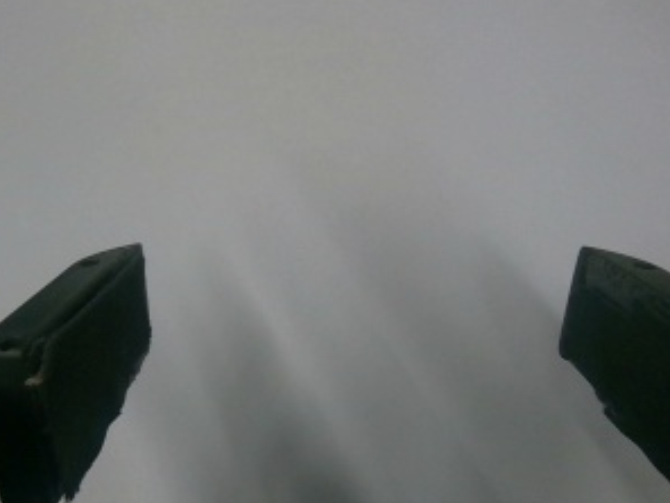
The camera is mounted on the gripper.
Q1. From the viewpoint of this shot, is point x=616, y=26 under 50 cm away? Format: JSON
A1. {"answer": true}

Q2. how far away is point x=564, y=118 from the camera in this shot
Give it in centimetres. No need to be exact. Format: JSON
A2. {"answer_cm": 19}

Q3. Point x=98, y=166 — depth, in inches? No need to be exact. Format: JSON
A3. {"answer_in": 7}

